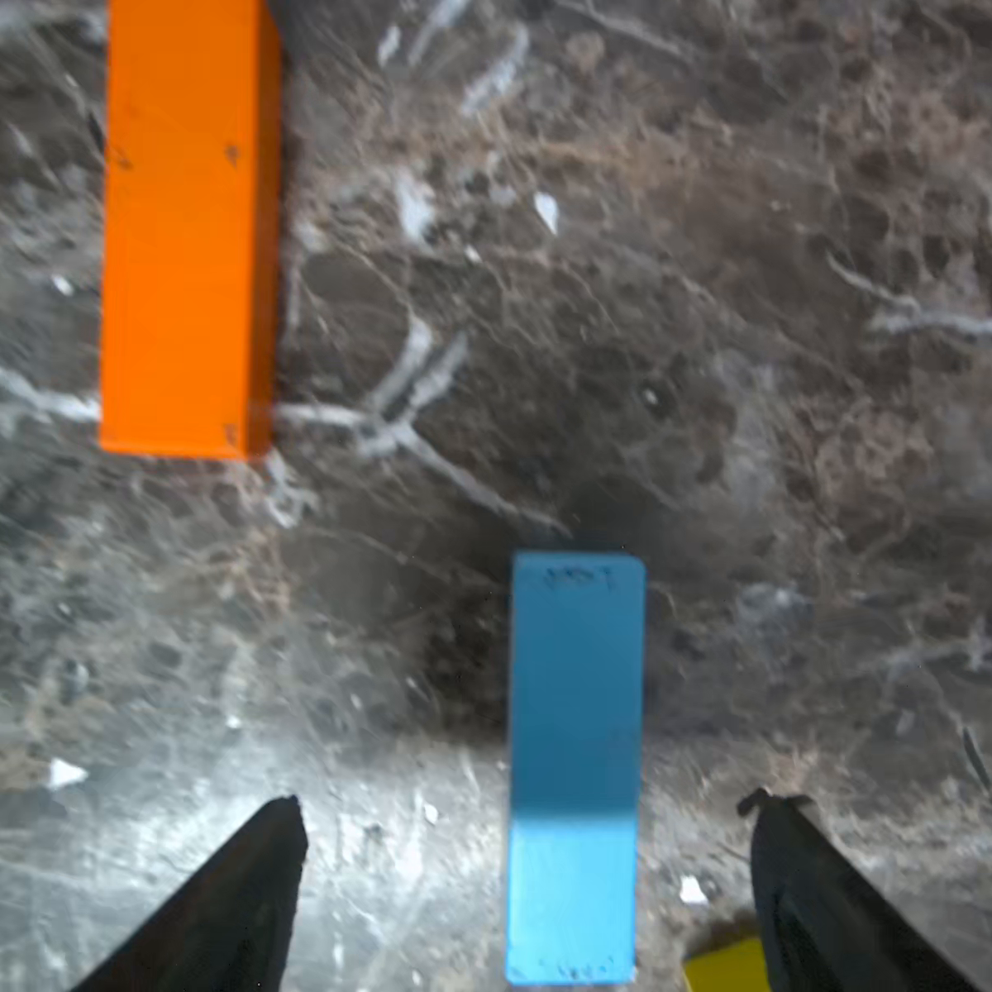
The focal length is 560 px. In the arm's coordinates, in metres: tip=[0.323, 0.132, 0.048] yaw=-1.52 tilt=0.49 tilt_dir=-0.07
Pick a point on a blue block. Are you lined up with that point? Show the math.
Blue block: at (574, 593)
Spot straight below the gripper: (515, 767)
Gap right in the picture ≈ 0.013 m
Gap up in the picture ≈ 0.034 m
Picture right, in the arm's axes = (cos(yaw), sin(yaw)) = (cos(-1.52), sin(-1.52)) = (0.051, -0.999)
Picture up, in the arm's axes = (-sin(yaw), cos(yaw)) = (0.999, 0.051)
Move = gap right · picture right + gap up · picture up = 0.013 · (0.051, -0.999) + 0.034 · (0.999, 0.051) = (0.035, -0.011) m
Goal = tip + move = (0.323, 0.132) + (0.035, -0.011) = (0.358, 0.121) m
Length of the move = √(0.035² + (-0.011)²) = 0.037 m
Lined up (within 0.02 m)? 0.037 ≥ 0.02, so no
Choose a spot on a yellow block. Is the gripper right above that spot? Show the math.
Yellow block: at (734, 959)
Spot straight below the gripper: (515, 767)
Gap right in the picture ≈ 0.055 m
Gap up in the picture ≈ -0.049 m
Picture right, in the arm's axes = (cos(yaw), sin(yaw)) = (cos(-1.52), sin(-1.52)) = (0.051, -0.999)
Picture up, in the arm's axes = (-sin(yaw), cos(yaw)) = (0.999, 0.051)
Move = gap right · picture right + gap up · picture up = 0.055 · (0.051, -0.999) + (-0.049) · (0.999, 0.051) = (-0.046, -0.057) m
Goal = tip + move = (0.323, 0.132) + (-0.046, -0.057) = (0.277, 0.075) m
Length of the move = √((-0.046)² + (-0.057)²) = 0.073 m
Lined up (within 0.02 m)? 0.073 ≥ 0.02, so no
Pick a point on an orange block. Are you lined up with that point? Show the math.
Orange block: at (193, 59)
Spot straight below the gripper: (515, 767)
Gap right in the picture ≈ -0.065 m
Gap up in the picture ≈ 0.134 m
Picture right, in the arm's axes = (cos(yaw), sin(yaw)) = (cos(-1.52), sin(-1.52)) = (0.051, -0.999)
Picture up, in the arm's axes = (-sin(yaw), cos(yaw)) = (0.999, 0.051)
Move = gap right · picture right + gap up · picture up = -0.065 · (0.051, -0.999) + 0.134 · (0.999, 0.051) = (0.131, 0.072) m
Goal = tip + move = (0.323, 0.132) + (0.131, 0.072) = (0.454, 0.204) m
Length of the move = √(0.131² + 0.072²) = 0.149 m
Lined up (within 0.02 m)? 0.149 ≥ 0.02, so no
